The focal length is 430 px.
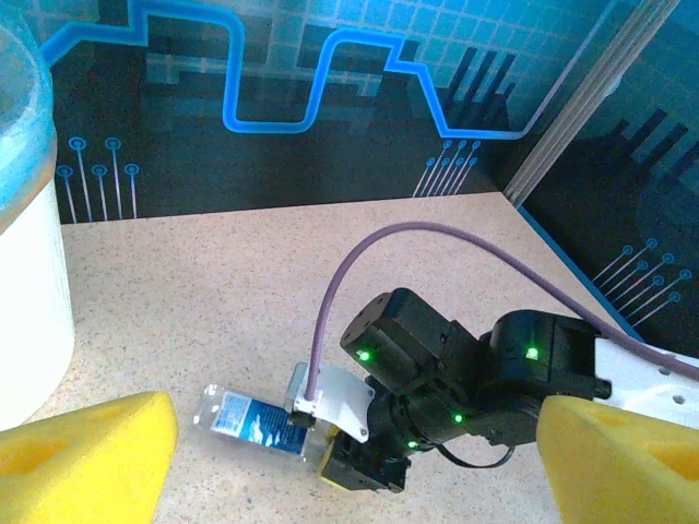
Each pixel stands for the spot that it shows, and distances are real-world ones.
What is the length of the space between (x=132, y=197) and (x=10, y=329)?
12.03 inches

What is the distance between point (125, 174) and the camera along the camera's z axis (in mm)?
545

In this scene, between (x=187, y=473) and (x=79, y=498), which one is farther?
(x=187, y=473)

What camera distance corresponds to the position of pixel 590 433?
0.241 feet

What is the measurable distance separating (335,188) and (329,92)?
0.18 m

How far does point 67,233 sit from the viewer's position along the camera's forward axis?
0.55 meters

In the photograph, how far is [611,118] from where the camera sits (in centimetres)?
78.0

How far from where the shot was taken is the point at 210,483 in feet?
1.36

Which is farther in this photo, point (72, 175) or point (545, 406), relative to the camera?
point (72, 175)

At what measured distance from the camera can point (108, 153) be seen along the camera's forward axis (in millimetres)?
515

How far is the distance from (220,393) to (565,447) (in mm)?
422

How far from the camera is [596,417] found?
0.08 metres

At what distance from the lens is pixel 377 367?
315 millimetres

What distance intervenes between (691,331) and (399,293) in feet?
2.26

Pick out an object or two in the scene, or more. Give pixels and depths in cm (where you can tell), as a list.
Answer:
- purple cable (439, 228)
- bottle (243, 419): 41.3 cm

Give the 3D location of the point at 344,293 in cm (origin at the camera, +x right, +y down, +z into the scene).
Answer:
(-0.7, 4.7, 62.8)

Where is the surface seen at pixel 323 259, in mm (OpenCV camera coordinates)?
(-40, -3, 660)

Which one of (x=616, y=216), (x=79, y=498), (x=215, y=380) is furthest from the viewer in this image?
(x=616, y=216)
